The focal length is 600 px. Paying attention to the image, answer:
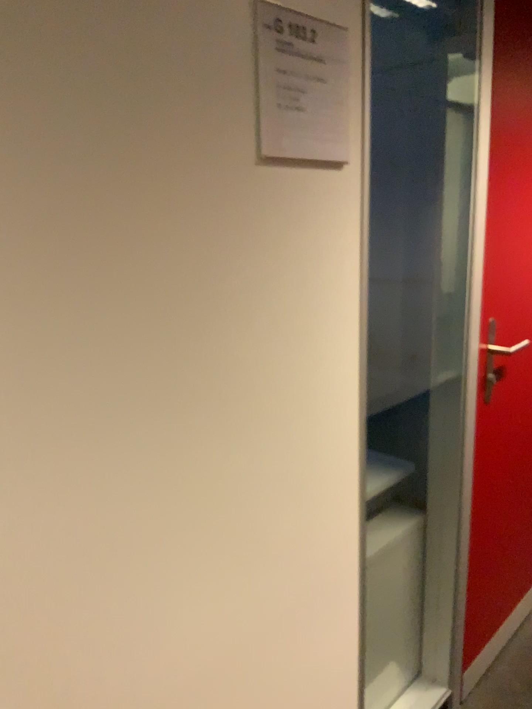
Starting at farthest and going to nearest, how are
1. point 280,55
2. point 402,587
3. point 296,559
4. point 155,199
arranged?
point 402,587
point 296,559
point 280,55
point 155,199

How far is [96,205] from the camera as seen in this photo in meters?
0.69

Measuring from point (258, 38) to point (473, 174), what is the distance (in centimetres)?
77

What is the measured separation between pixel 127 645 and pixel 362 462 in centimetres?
68

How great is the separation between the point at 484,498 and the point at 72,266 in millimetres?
1454

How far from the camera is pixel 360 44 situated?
1.03m

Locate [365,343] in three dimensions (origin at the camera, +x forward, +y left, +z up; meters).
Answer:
(2.41, -0.41, 0.01)

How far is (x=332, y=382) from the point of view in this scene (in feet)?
3.57

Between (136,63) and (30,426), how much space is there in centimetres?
44

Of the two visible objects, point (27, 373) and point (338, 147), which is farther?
point (338, 147)

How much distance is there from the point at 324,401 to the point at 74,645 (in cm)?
55

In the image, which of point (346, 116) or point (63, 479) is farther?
point (346, 116)

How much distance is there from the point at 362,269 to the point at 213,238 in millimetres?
406

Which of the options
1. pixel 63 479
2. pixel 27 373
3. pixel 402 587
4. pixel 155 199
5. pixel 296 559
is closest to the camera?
pixel 27 373

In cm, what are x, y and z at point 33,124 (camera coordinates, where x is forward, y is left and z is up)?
(63, 24, 23)

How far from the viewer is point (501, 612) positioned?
1.96 metres

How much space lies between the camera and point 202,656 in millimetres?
921

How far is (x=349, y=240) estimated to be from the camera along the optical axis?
1.08 m

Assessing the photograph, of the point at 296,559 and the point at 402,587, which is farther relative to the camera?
the point at 402,587

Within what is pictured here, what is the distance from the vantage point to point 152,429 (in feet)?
2.60

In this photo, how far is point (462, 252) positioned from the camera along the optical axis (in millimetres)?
1452

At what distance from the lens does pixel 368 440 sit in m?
2.72

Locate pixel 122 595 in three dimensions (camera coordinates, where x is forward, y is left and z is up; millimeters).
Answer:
(788, 188, -327)
